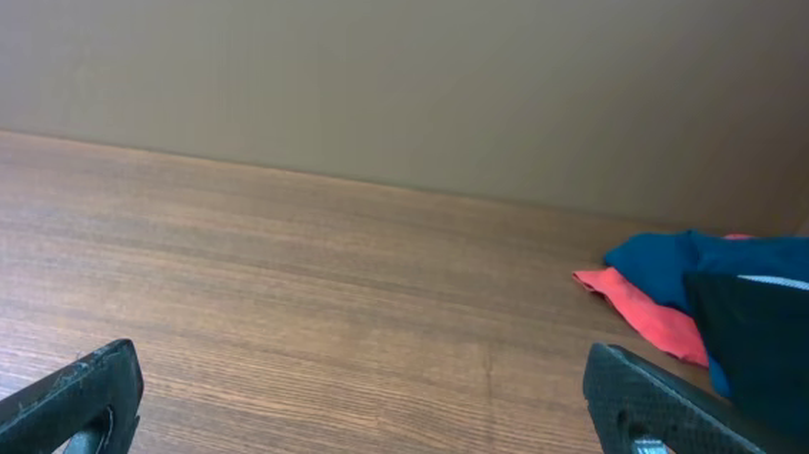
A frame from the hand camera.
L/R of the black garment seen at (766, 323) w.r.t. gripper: Right.
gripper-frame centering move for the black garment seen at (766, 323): Right: 296 millimetres, down: 161 millimetres.
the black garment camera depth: 347 millimetres.
